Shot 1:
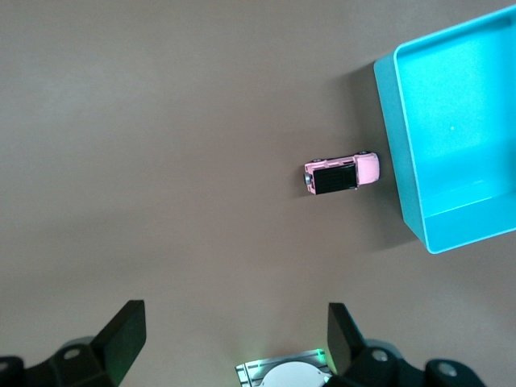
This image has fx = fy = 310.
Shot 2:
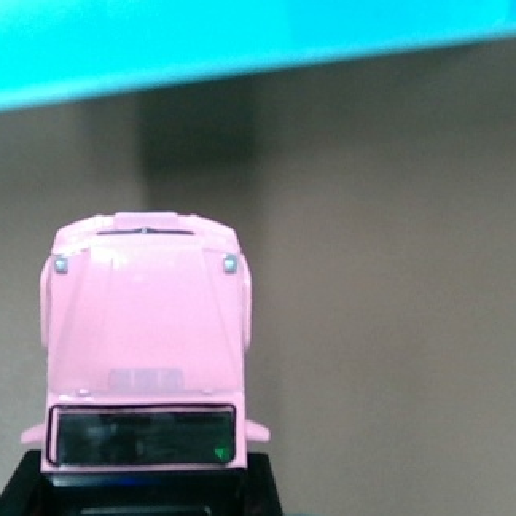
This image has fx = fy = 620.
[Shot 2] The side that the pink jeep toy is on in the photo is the left.
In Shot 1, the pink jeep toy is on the right.
